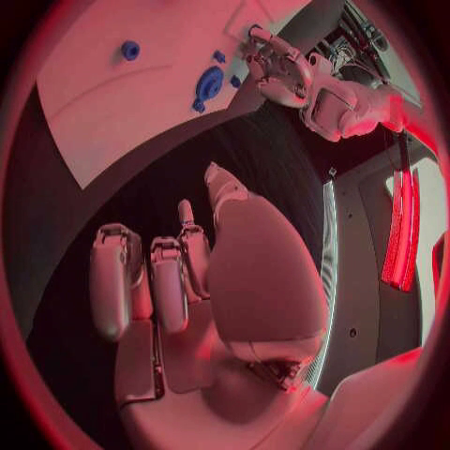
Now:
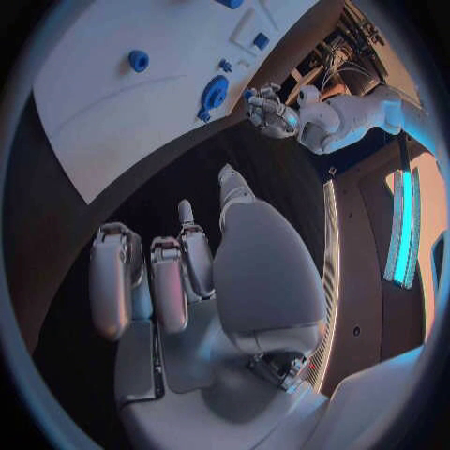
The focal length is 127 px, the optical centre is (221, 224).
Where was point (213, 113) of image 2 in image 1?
[208, 105]
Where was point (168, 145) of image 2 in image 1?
[163, 135]
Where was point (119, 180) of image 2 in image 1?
[114, 167]
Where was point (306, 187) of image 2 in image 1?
[305, 186]
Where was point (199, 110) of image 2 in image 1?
[193, 100]
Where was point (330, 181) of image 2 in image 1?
[330, 182]
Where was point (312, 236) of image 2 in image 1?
[311, 237]
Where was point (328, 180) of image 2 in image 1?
[328, 180]
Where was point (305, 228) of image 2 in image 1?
[303, 227]
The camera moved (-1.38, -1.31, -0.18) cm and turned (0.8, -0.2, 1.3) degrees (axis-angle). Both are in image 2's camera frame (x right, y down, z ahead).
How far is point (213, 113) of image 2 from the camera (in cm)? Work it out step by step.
In image 1: (208, 105)
Lens distortion: too large to triangulate
Estimated depth ≈ 25.1 cm
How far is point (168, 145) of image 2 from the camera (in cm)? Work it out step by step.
In image 1: (163, 135)
Lens distortion: too large to triangulate
Estimated depth ≈ 22.5 cm
